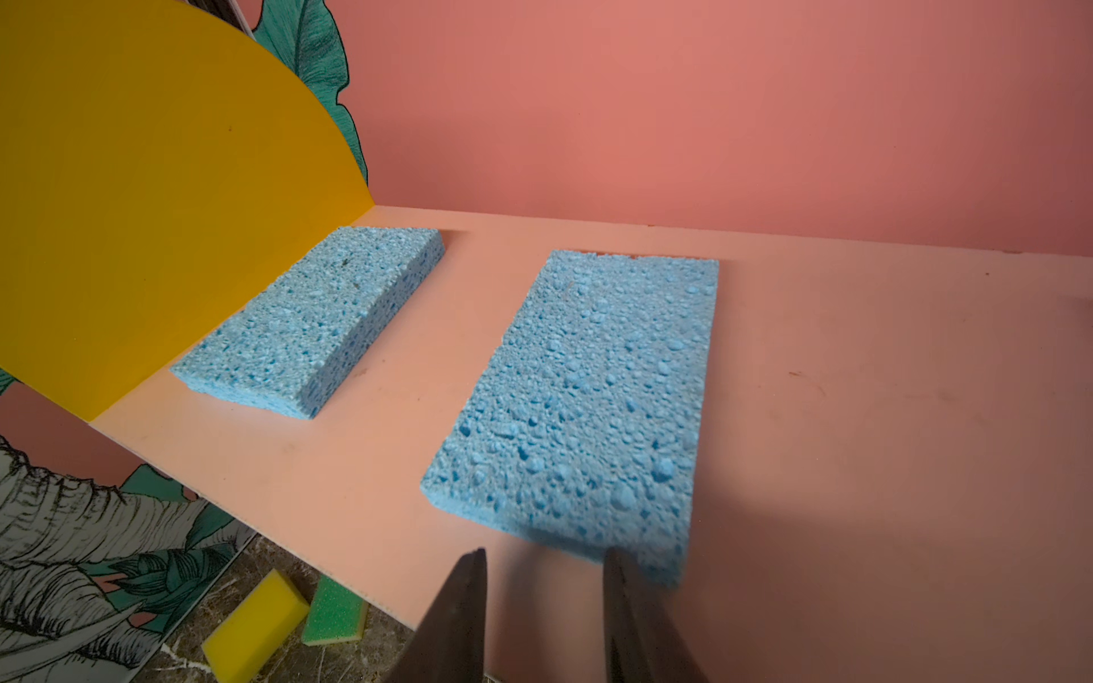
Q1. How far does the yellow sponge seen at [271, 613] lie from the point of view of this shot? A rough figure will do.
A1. 479 mm

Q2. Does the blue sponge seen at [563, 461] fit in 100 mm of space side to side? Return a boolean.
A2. True

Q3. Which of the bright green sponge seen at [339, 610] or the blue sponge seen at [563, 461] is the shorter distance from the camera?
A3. The blue sponge

